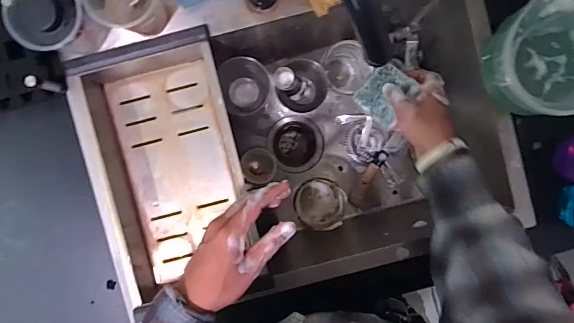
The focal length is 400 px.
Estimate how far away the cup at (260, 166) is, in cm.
76.9
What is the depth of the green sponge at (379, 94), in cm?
56.7
